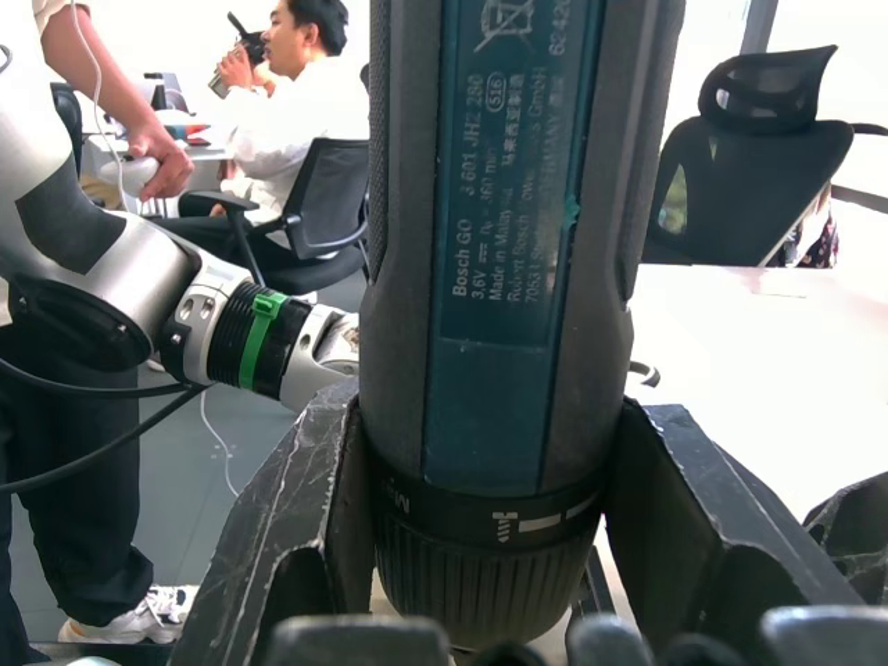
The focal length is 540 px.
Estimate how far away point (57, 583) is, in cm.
87.1
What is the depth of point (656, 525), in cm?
6.6
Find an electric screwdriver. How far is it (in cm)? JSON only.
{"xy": [516, 111], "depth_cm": 5.7}
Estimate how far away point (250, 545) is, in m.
0.06
